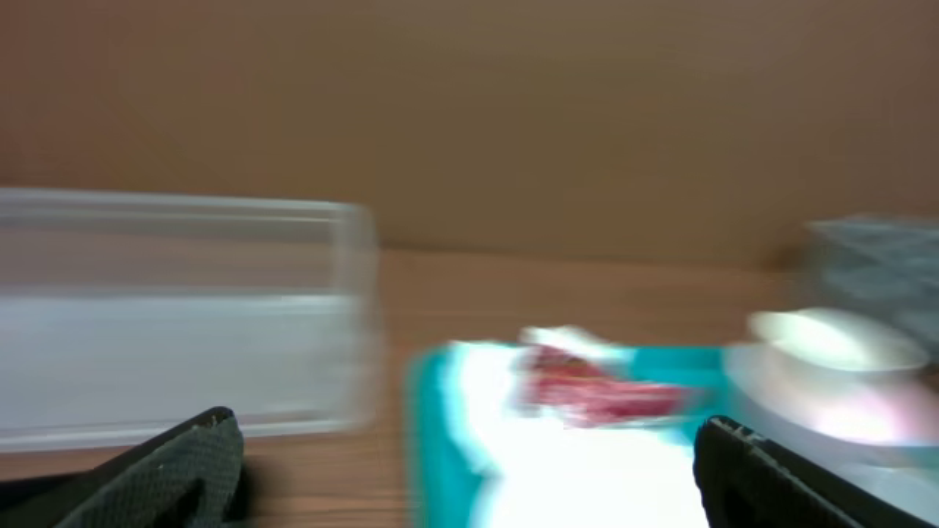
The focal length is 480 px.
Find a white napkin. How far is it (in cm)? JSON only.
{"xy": [575, 477], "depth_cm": 30.5}
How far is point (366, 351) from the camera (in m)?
0.419
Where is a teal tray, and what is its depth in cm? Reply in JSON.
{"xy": [445, 483], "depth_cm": 30.3}
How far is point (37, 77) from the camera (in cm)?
48.1
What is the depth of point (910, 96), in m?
0.634
